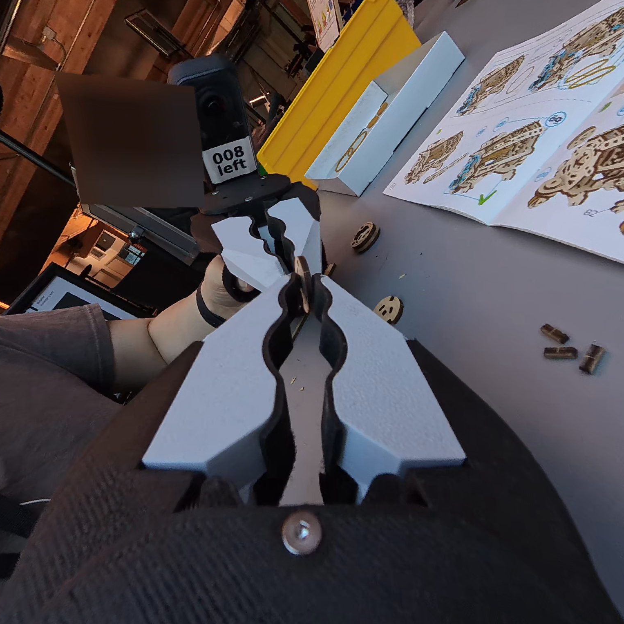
The scene depth at point 302,387 is 23.8 centimeters.
From where the picture was taken, point 565,609 is about 4.4 centimeters away.
In camera coordinates, point 618,450 has a depth of 9.0 centimeters.
